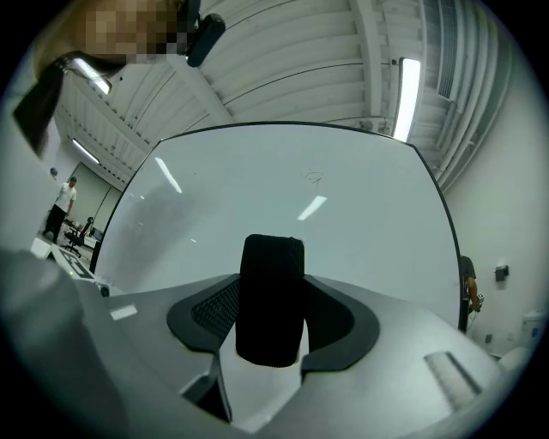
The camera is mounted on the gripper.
distance from camera to the spot at column 311, row 214: 24.0 cm
3D dist the spot at column 334, row 196 to the spot at column 311, row 214: 6.7 cm
d_depth(the spot at column 322, row 108, the spot at column 173, row 185): 82.1 cm
depth at the spot at column 359, row 186: 25.8 cm
